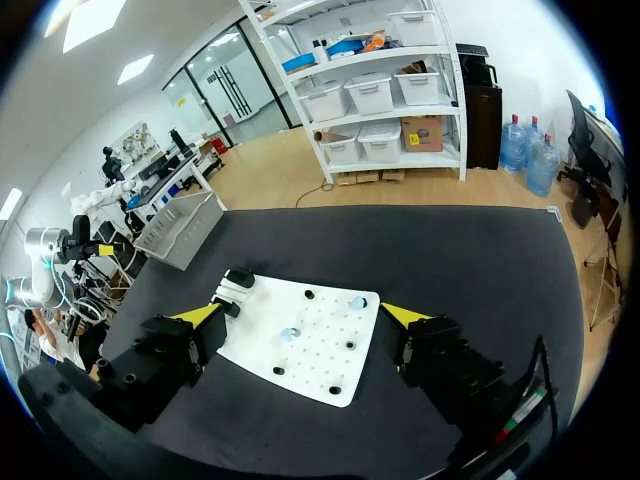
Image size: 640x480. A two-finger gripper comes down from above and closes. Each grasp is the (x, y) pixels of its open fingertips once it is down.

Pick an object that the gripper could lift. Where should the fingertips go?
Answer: [[237, 298], [250, 265]]

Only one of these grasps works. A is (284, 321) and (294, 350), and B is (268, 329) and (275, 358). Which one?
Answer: A

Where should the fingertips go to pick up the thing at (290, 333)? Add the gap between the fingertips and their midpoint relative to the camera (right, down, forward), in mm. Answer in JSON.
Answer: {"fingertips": [[289, 320], [294, 349]], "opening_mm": 45, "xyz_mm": [-22, 138, 266]}

